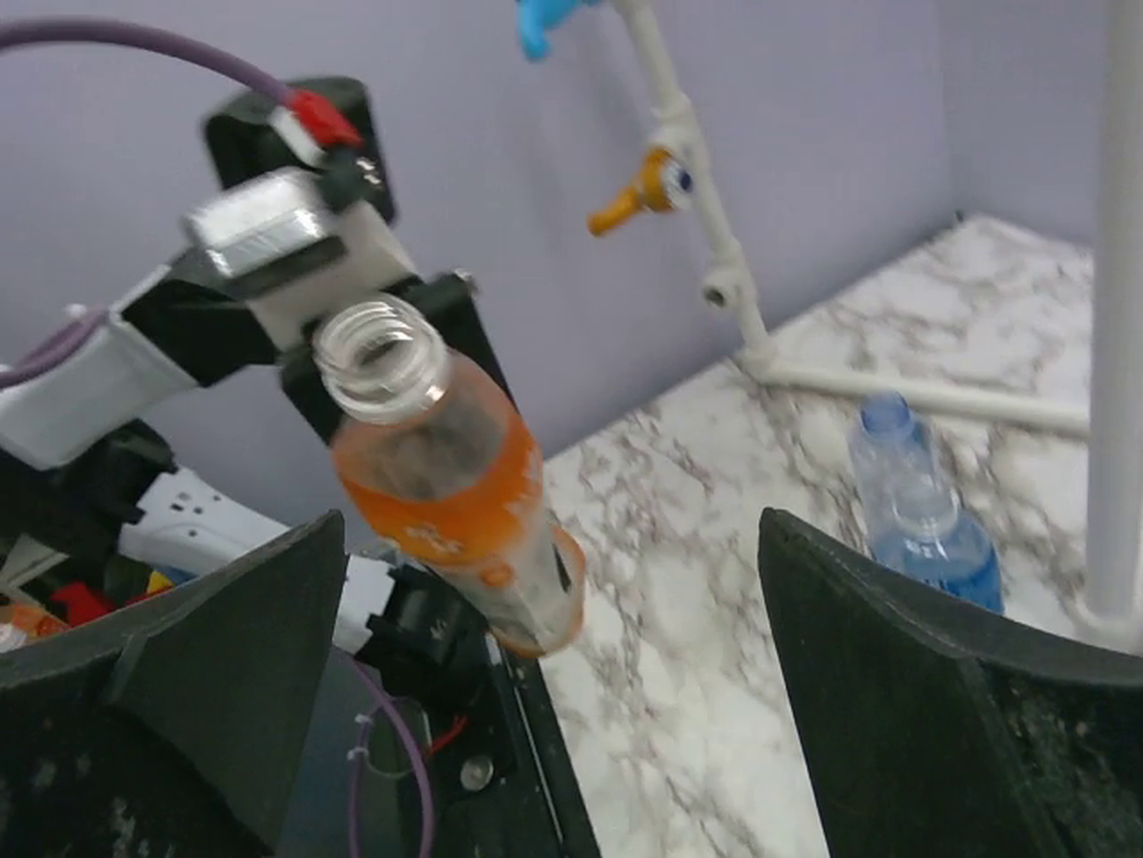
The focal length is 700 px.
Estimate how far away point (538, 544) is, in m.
0.233
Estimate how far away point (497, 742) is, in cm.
59.9
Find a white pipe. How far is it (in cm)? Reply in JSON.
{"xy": [1117, 344], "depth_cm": 30.8}
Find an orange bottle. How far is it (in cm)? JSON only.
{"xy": [438, 460], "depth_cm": 18.5}
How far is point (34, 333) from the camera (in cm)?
65.3
